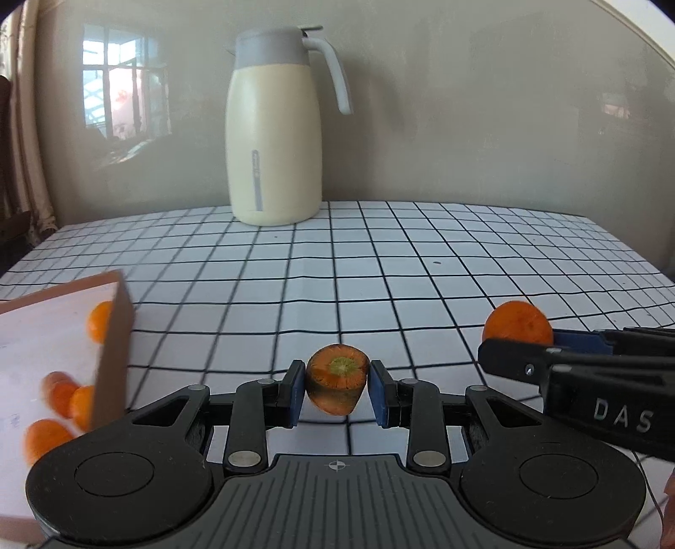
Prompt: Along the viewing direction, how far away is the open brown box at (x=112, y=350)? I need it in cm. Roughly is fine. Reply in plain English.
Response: It's about 16 cm away.

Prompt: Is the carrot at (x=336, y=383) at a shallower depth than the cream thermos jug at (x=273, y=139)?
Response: yes

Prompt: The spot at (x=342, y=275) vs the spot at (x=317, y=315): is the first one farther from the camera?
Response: yes

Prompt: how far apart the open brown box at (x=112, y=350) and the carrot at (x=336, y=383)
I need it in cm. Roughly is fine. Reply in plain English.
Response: Approximately 15 cm.

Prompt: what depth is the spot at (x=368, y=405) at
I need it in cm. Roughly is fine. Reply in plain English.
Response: Approximately 18 cm.

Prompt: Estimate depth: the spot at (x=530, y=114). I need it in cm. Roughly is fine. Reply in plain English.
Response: Depth: 44 cm.

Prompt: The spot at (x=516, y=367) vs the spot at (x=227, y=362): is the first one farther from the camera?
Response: no

